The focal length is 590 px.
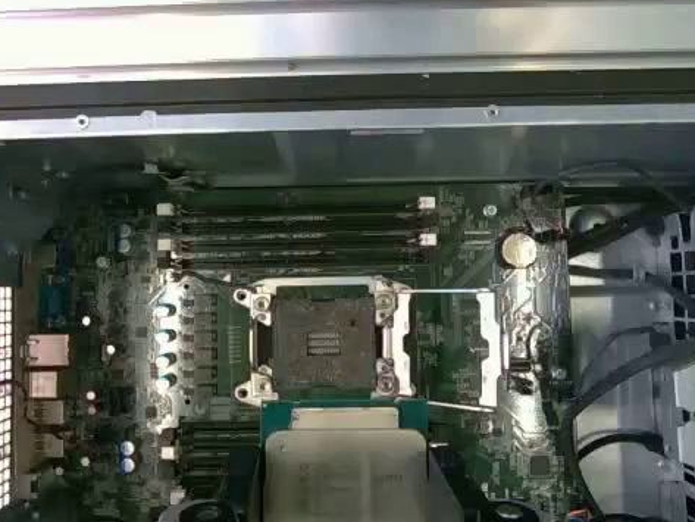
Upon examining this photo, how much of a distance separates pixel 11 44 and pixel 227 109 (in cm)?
25.8

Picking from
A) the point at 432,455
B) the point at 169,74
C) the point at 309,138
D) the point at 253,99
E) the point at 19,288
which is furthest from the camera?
the point at 169,74

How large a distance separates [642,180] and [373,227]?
0.16 meters

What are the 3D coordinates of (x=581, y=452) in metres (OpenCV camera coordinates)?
(0.134, 0.110, 0.346)

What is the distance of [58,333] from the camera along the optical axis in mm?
321

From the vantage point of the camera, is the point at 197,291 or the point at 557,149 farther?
the point at 197,291

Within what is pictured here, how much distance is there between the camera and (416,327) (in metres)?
0.34

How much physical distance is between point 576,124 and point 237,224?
19.9 centimetres

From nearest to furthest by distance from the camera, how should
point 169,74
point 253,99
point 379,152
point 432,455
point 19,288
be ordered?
point 432,455 < point 253,99 < point 379,152 < point 19,288 < point 169,74

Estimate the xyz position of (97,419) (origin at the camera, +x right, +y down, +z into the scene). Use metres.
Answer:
(-0.144, 0.091, 0.328)

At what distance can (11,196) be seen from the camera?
247 mm

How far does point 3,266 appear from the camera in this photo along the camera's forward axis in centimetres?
28.5

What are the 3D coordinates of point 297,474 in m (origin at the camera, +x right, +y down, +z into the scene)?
(-0.013, 0.056, 0.154)

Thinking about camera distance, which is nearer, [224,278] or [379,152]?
[379,152]

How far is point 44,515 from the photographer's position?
302 mm

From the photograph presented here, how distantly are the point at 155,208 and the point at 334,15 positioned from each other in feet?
0.55

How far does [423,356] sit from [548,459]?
9.1 cm

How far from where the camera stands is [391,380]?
0.33 metres

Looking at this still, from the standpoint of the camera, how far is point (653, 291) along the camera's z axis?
1.186 ft

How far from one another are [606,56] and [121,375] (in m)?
0.35

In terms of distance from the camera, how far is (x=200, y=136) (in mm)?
196

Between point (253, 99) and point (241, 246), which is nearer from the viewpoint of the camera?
point (253, 99)

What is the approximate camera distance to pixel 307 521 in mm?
153
